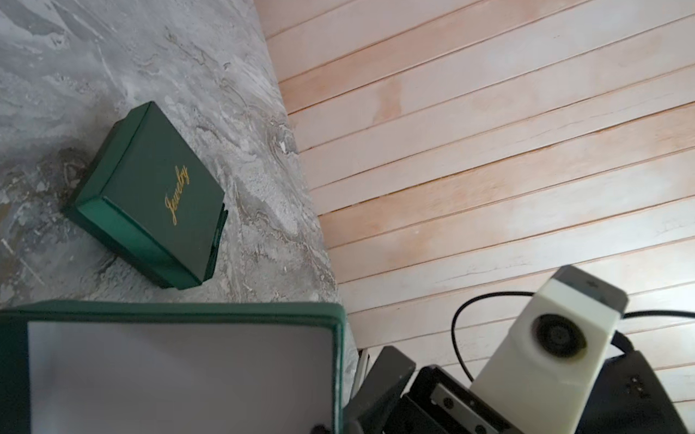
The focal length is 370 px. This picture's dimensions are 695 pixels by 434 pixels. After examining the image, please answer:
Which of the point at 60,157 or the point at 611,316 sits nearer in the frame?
the point at 611,316

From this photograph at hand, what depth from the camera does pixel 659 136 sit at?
600 mm

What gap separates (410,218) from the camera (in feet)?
2.249

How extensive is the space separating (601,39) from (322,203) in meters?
0.512

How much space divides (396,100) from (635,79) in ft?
1.209

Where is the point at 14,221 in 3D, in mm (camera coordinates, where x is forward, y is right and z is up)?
(172, -161, -2)

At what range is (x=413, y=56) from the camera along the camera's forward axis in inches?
24.66

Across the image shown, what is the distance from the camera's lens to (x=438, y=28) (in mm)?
613

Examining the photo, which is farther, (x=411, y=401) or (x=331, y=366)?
(x=411, y=401)

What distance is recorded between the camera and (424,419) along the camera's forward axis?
196mm

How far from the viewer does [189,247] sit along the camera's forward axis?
9.29 inches

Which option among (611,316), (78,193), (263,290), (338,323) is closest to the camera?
(338,323)

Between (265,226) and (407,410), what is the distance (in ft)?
0.919

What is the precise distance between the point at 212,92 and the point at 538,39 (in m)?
0.511

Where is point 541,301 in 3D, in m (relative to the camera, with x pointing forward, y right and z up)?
(0.165, 0.086, -0.036)

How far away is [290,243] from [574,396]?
378mm

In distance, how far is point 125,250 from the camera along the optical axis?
216mm

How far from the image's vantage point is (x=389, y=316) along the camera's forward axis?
73.0 cm

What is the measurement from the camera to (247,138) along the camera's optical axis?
17.36 inches

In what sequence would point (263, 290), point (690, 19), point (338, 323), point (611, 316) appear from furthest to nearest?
point (690, 19) > point (263, 290) > point (611, 316) > point (338, 323)

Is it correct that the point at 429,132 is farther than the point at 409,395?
Yes

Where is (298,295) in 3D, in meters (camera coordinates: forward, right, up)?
(0.477, -0.065, -0.098)

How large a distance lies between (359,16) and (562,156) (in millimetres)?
405
